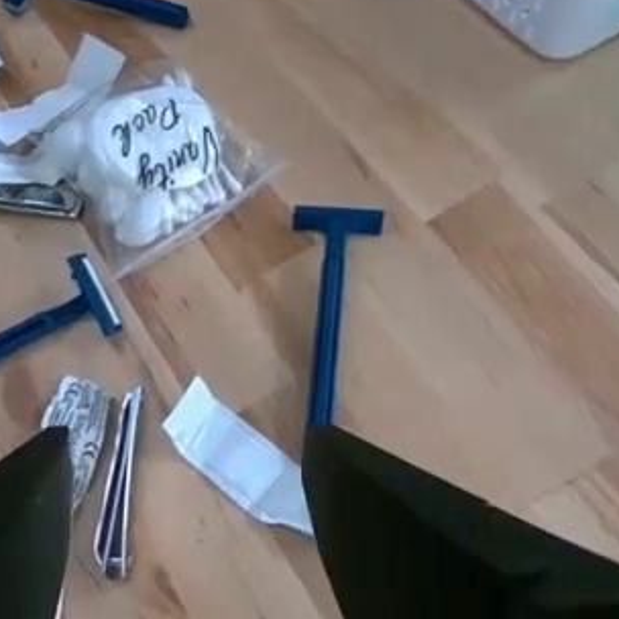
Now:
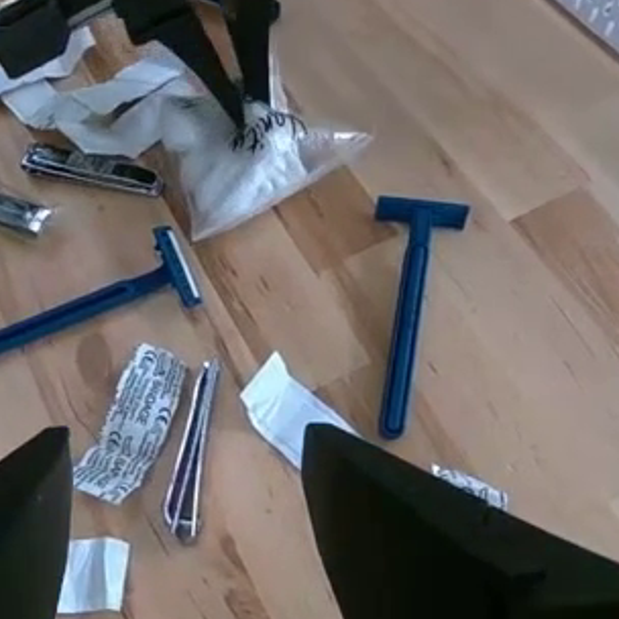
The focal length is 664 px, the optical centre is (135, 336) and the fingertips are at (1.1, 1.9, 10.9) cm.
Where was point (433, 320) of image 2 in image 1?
[354, 330]
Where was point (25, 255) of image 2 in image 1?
out of view
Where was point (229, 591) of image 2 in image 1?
out of view
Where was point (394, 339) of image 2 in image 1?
[315, 353]
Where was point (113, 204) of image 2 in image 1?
[29, 232]
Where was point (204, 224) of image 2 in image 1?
[124, 248]
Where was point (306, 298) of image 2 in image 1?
[228, 316]
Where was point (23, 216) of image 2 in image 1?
out of view
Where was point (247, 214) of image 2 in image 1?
[167, 236]
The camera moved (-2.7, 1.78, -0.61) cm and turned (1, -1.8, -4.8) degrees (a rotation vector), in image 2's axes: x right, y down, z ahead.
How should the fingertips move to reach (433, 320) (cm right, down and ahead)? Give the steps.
Same point in image 1: (354, 330)
Lens distortion: small
With the camera's turn undone = (354, 330) rotated by (-1, 1.8, 4.8) degrees = (377, 361)
Disparity in x = 377 - 433 = -56 px
Pixels from centre = 377 - 135 = 242 px
Depth = (focal length · move right - pixels from centre · move ahead) / disparity = (664 · (-2.7) - 242 · (-0.61)) / (-56) = (-1792.8 - (-147.62)) / (-56) = -1645.18 / (-56) = 29.4 cm
Right of the camera ≈ 13.3 cm
Down from the camera ≈ -0.7 cm
From the fingertips = (right, down, depth) - fingertips = (13.3, -0.7, 29.4) - (1.1, 1.9, 10.9) = (12.2, -2.6, 18.5) cm
Between the fingers? no
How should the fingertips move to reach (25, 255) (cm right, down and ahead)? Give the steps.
Same point in image 1: out of view, so can't triangulate
Estimated depth ≈ 34.4 cm
Right of the camera = (x - centre x) · depth / focal length = (25 - 135) · 34.4 / 664 = -5.7 cm
Down from the camera = (y - centre y) · depth / focal length = (255 - 336) · 34.4 / 664 = -4.2 cm
From the fingertips = (right, down, depth) - fingertips = (-5.7, -4.2, 34.4) - (1.1, 1.9, 10.9) = (-6.8, -6.1, 23.5) cm
Between the fingers? no
